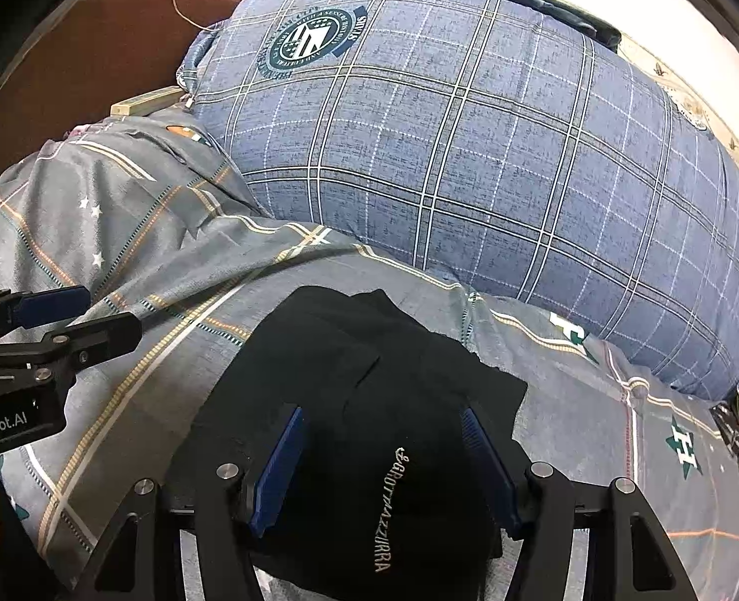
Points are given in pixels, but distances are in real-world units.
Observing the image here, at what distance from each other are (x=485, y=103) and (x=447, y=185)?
123mm

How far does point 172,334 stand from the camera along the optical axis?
0.733ft

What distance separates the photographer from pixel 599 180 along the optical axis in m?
0.292

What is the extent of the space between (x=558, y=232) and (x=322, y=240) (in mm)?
298

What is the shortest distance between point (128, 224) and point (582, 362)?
549mm

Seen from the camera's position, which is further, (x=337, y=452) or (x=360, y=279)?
(x=360, y=279)

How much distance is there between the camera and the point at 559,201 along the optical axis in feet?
1.037

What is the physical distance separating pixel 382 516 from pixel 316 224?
0.361 m

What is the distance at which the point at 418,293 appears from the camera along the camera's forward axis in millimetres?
326

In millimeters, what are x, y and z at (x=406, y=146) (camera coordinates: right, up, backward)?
(43, 190, -343)

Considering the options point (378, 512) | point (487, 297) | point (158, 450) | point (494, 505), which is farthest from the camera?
point (487, 297)

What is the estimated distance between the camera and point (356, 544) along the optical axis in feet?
0.331

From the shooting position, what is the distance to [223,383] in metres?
0.144

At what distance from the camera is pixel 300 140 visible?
367 millimetres

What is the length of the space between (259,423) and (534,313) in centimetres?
34.8

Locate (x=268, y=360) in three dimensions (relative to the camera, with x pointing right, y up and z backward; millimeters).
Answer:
(-53, -31, -155)

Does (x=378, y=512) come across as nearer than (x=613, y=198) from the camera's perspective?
Yes

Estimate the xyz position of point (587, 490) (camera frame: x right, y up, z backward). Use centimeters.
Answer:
(6.2, -5.2, -5.8)

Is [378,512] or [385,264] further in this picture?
[385,264]

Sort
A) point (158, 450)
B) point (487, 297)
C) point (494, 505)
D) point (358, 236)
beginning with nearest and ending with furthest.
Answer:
1. point (494, 505)
2. point (158, 450)
3. point (487, 297)
4. point (358, 236)

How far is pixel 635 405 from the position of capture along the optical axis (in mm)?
241

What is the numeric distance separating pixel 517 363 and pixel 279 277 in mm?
250

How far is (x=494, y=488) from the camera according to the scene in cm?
7.2
